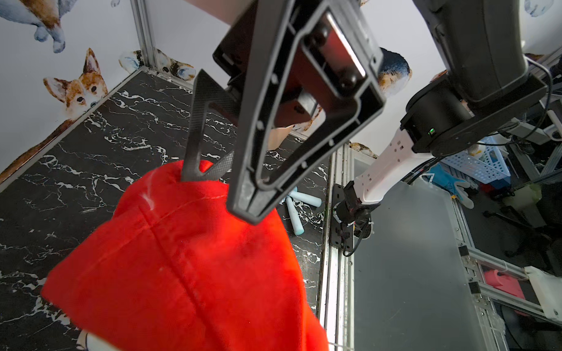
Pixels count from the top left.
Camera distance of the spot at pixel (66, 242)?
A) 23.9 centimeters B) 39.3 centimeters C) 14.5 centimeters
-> B) 39.3 centimeters
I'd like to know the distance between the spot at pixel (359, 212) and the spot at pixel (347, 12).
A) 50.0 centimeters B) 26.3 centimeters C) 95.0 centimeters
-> A) 50.0 centimeters
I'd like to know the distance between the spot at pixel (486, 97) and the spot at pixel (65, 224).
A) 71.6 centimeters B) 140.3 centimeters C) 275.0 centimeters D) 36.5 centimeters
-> A) 71.6 centimeters
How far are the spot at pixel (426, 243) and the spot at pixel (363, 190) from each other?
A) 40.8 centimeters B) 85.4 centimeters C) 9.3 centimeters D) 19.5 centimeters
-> A) 40.8 centimeters
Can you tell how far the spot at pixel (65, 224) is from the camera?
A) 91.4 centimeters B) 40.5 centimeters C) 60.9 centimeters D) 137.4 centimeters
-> B) 40.5 centimeters
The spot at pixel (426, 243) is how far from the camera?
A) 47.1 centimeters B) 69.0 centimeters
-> B) 69.0 centimeters
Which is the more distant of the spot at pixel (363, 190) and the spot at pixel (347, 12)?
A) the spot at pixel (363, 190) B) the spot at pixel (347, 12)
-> A) the spot at pixel (363, 190)
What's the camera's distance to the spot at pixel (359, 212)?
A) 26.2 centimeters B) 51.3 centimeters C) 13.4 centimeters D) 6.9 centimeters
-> B) 51.3 centimeters
